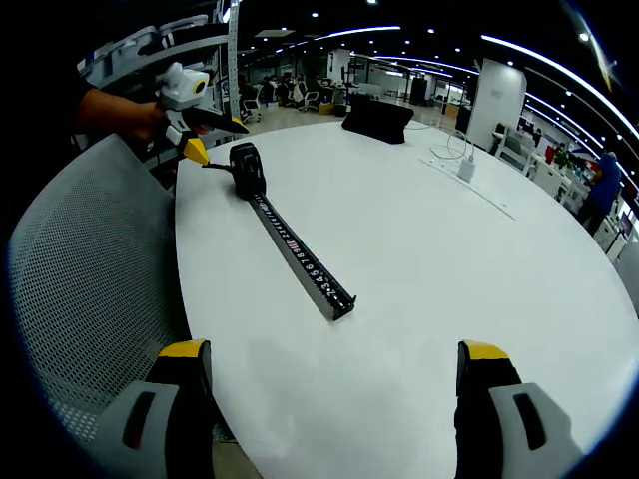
Camera distance of the surface at (294, 100) (meters)?
about 4.176 m
Would the surface at (449, 243) be farther from the viewpoint than the surface at (372, 172)? Yes or no?
no
How far would I have to move to get from the surface at (449, 243) to the surface at (415, 212) in a straight line (meters)?
about 0.082 m
How far is the surface at (491, 337) from where the picture was taken (meters)?
about 0.172 m
How far is the surface at (363, 312) located from the surface at (294, 100) (meters)?
about 5.385 m
Is the surface at (415, 212) less than 0.5 m from the camera? Yes or no?
yes
